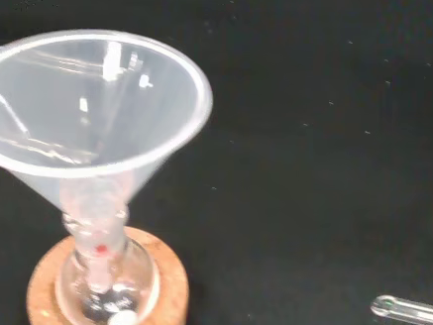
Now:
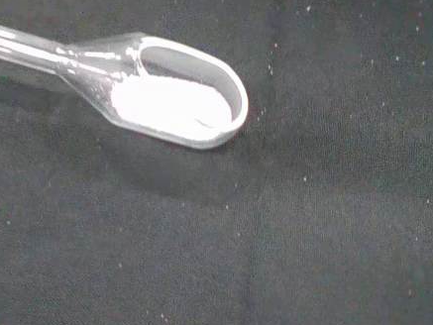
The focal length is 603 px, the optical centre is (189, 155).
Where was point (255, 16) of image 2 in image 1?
out of view
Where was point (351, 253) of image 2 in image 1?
out of view
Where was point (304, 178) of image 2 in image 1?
out of view
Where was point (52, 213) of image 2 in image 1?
out of view
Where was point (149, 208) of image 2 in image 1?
out of view
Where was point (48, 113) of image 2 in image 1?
out of view
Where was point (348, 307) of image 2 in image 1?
out of view
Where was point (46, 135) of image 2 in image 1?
out of view
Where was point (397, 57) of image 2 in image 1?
out of view
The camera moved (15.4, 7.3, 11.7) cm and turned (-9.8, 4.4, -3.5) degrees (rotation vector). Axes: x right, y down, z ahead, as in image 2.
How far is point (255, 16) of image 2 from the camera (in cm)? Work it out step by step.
Match in image 1: out of view, so can't triangulate
Depth by eye ~ 27.9 cm
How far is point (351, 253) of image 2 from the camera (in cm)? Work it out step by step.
Match in image 1: out of view, so can't triangulate
Depth by eye ~ 21.8 cm
